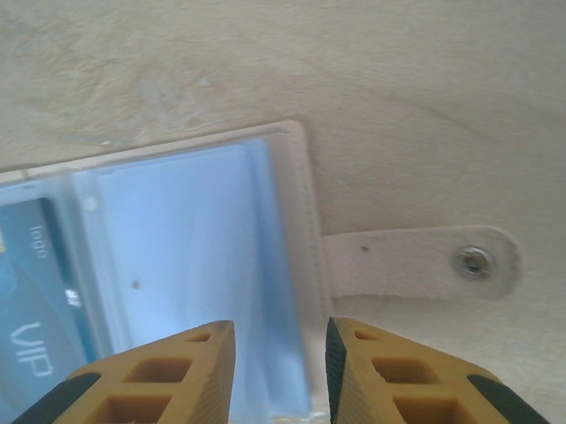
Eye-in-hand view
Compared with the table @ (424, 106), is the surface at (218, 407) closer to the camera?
Yes
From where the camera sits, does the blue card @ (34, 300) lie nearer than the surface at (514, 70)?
No
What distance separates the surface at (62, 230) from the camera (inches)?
Roughly 5.0 inches
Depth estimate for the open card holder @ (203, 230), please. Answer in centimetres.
Roughly 12.2 centimetres
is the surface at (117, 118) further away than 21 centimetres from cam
No
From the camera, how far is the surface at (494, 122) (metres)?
Roughly 0.112 metres
